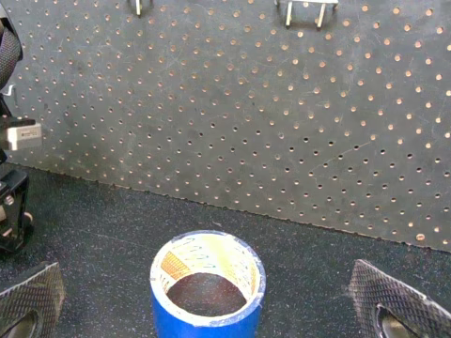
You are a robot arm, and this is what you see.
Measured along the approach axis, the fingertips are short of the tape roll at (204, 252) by 0.14 m.
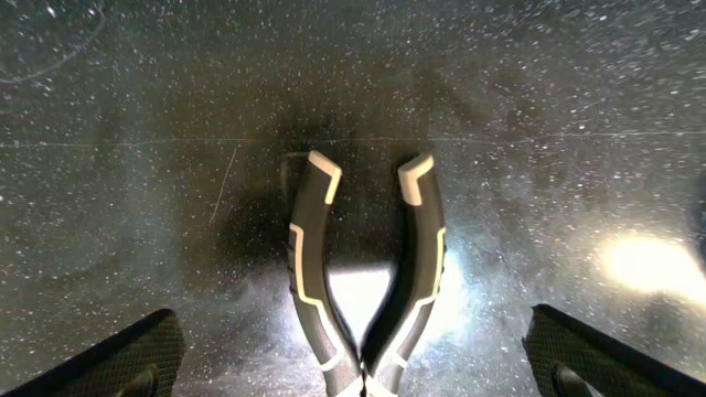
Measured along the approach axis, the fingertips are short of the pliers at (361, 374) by 0.02 m.
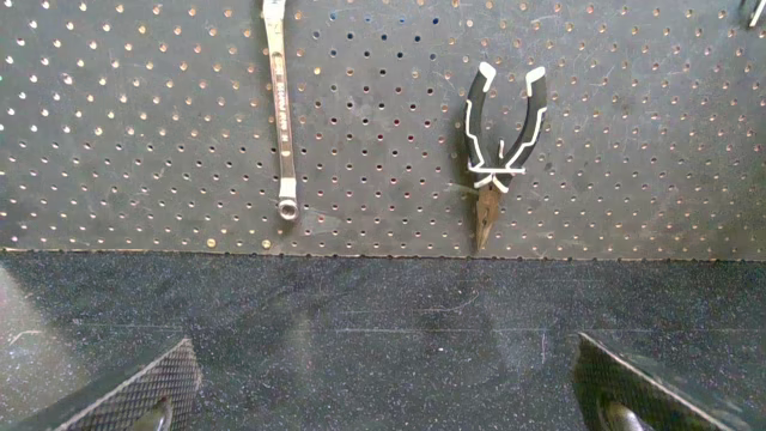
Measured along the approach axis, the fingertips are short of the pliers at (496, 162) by 0.26 m.
